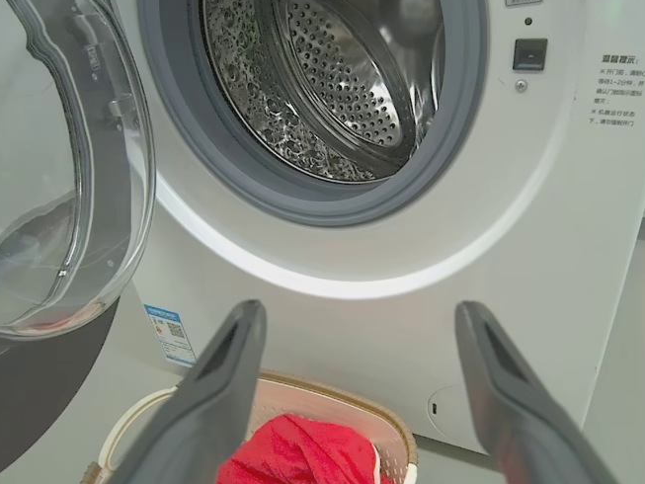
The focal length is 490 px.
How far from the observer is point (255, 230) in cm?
54.2

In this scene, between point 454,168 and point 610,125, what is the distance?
12.2 centimetres

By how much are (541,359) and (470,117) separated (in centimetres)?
23.4

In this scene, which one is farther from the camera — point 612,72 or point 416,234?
point 416,234

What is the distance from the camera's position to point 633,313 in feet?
2.584

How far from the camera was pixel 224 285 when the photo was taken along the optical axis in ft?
1.905

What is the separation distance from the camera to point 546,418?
0.241 ft

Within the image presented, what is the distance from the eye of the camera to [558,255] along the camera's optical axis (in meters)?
0.391

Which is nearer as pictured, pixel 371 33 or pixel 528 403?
pixel 528 403

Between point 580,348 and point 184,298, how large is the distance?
46.6 cm

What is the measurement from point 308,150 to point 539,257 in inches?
17.97

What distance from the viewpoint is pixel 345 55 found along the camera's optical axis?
78.7 cm

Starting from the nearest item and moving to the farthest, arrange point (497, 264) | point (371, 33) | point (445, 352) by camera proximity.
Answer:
point (497, 264) → point (445, 352) → point (371, 33)

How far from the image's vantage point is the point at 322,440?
1.545 feet

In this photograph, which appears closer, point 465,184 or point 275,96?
point 465,184

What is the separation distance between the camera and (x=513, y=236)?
0.400 m

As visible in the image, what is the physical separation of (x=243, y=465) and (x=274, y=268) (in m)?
0.216

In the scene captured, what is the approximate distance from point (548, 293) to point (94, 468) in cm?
44.2

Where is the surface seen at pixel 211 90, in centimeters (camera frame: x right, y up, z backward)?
(-12.3, 16.7, -56.9)

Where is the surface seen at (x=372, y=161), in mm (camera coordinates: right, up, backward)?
(81, 129, -800)

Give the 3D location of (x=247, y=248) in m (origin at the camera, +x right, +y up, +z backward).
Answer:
(-0.086, -0.007, -0.560)

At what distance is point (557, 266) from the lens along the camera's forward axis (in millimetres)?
397

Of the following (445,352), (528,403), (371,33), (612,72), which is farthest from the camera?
(371,33)
